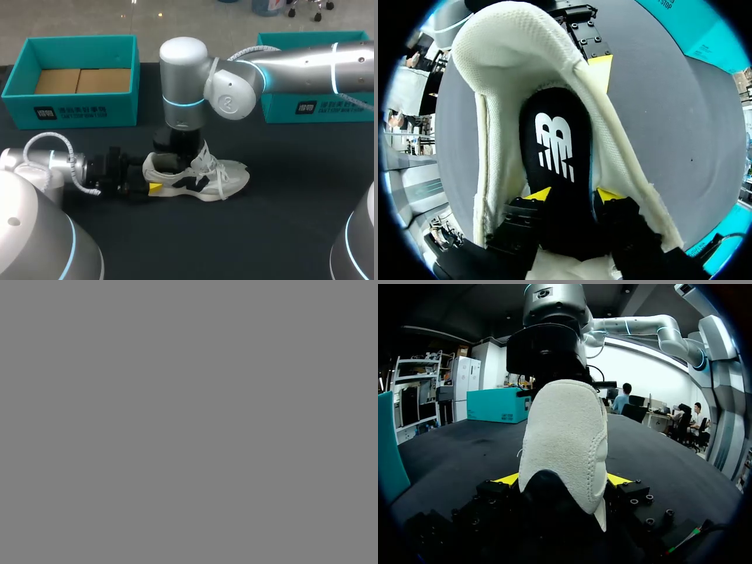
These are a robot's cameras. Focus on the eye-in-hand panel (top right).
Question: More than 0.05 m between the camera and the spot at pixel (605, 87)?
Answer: yes

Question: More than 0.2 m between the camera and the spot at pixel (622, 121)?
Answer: no

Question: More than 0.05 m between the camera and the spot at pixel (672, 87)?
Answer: yes

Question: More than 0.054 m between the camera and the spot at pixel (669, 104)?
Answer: yes

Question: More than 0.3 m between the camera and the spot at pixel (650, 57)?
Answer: no

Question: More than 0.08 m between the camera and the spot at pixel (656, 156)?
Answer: yes

